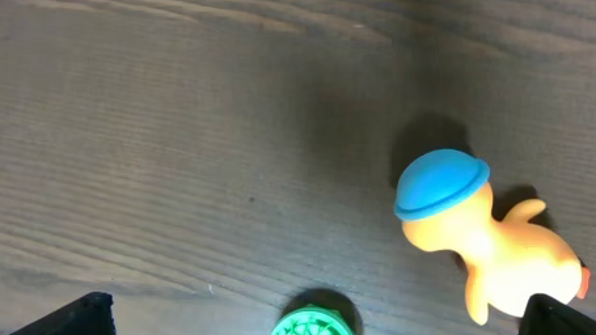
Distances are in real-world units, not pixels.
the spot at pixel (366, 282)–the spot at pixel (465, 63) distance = 15.1 centimetres
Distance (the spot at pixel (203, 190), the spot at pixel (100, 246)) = 8.1 centimetres
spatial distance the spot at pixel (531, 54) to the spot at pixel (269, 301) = 22.6 centimetres
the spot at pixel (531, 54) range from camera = 26.1 centimetres
